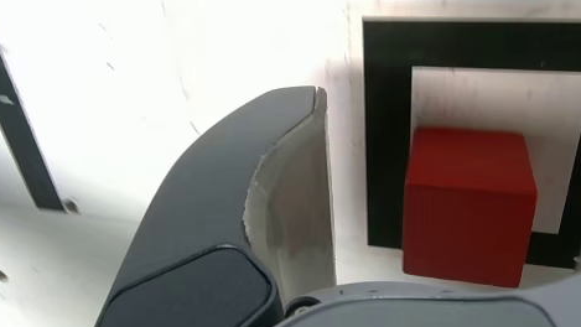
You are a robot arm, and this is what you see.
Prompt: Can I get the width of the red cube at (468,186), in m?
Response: Roughly 0.039 metres.

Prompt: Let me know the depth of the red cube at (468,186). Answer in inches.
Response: Roughly 6.0 inches.

